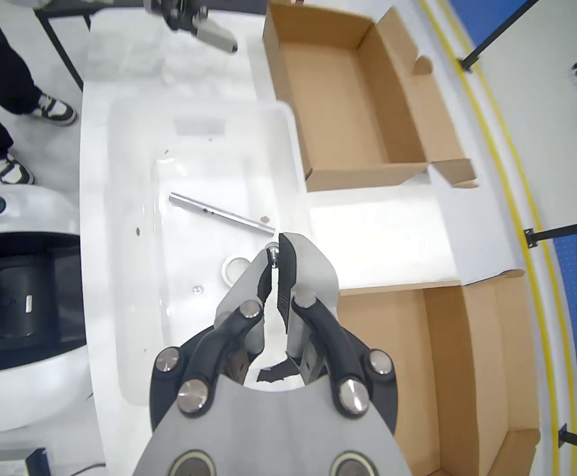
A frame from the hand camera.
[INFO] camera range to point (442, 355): 332 millimetres.
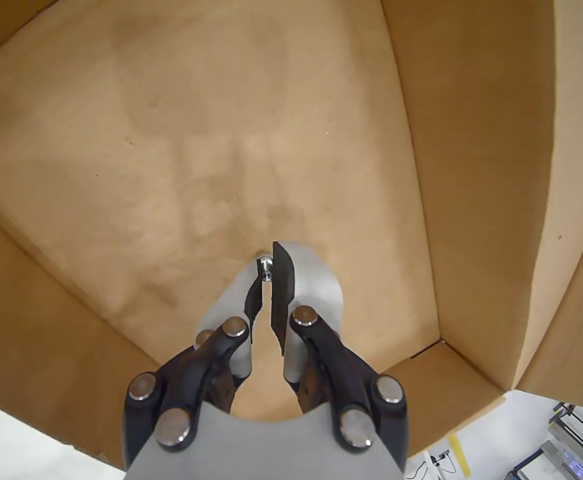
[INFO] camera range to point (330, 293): 101 millimetres.
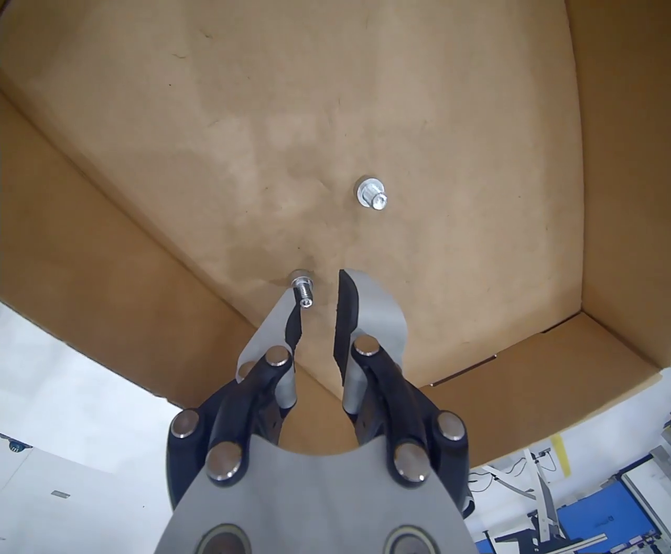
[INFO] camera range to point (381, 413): 71 millimetres.
